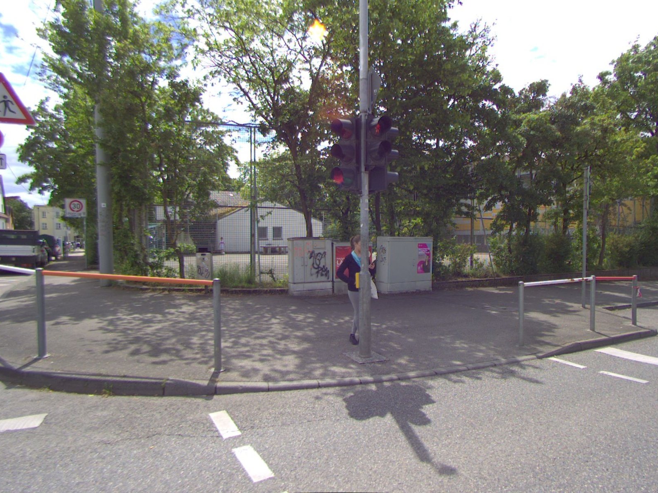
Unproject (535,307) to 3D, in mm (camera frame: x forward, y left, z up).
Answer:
(8847, -4590, -1302)

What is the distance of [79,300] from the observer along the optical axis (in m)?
8.13

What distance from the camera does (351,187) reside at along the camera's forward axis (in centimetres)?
519

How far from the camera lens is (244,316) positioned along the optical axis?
707cm

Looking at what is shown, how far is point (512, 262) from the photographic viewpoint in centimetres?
1561

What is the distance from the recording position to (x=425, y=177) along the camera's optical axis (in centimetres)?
1153

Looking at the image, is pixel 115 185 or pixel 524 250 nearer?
pixel 115 185

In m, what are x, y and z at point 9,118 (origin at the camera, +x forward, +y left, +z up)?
(6.39, 4.89, 1.88)

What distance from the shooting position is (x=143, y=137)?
9.77 metres

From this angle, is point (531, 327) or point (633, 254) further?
point (633, 254)

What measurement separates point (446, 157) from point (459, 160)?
3.90 feet

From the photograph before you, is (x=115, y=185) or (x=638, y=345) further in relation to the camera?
(x=115, y=185)

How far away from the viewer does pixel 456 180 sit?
41.6ft

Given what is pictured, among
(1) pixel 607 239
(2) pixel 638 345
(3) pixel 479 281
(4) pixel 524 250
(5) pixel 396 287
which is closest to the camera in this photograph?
(2) pixel 638 345

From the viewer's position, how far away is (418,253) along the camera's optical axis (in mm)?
11644

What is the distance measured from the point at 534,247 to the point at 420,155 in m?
9.13

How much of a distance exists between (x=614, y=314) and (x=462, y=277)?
537 cm

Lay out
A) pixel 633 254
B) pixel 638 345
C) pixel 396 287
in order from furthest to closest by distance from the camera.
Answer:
pixel 633 254, pixel 396 287, pixel 638 345

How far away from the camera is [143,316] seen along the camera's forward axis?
22.1ft

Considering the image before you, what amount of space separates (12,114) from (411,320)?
7.19 m

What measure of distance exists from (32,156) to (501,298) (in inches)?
944

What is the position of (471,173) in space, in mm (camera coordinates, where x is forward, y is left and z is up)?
(12970, -4599, 2261)

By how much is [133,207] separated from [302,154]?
225 inches
